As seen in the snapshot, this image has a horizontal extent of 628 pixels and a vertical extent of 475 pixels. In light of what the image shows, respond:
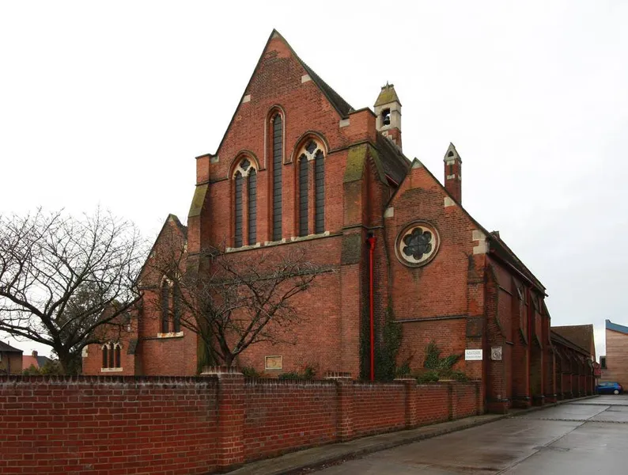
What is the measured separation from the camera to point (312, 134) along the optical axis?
25.7 meters

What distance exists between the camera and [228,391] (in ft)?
32.9

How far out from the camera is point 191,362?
2639 cm

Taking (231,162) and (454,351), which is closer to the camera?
(454,351)

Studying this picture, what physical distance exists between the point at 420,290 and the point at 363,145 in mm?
6064

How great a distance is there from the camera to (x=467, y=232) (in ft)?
73.6

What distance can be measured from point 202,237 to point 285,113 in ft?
22.0

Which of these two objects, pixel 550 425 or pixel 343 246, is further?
pixel 343 246

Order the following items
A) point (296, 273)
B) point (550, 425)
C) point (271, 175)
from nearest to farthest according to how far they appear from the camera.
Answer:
point (550, 425), point (296, 273), point (271, 175)

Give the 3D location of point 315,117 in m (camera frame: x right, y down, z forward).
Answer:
(0.08, -5.02, 25.62)

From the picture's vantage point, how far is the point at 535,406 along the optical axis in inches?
1073

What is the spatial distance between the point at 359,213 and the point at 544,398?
14.1 meters

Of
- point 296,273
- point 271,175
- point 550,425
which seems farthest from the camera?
point 271,175

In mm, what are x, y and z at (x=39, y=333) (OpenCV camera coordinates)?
(-7790, 2724, 17344)

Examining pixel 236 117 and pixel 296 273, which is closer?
pixel 296 273

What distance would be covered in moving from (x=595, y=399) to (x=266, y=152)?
30179mm

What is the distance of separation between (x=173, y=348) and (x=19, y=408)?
68.9 ft

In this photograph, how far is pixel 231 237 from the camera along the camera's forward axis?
27.5m

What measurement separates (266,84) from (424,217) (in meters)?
9.72

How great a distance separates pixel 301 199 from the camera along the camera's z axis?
25859 mm

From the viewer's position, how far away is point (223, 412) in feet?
32.4

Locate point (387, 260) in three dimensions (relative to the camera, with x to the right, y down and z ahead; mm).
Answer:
(2842, 866, 23516)

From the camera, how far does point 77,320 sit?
804 inches
